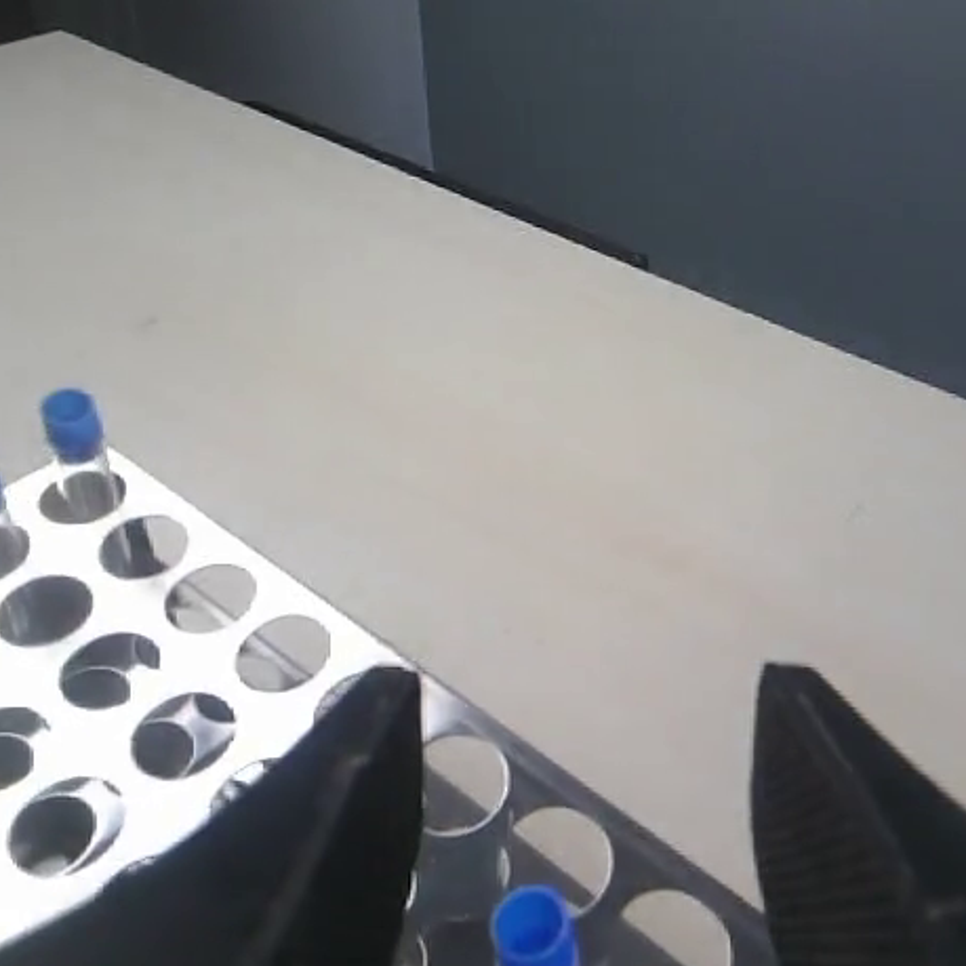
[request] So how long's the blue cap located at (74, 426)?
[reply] ~1.8 cm
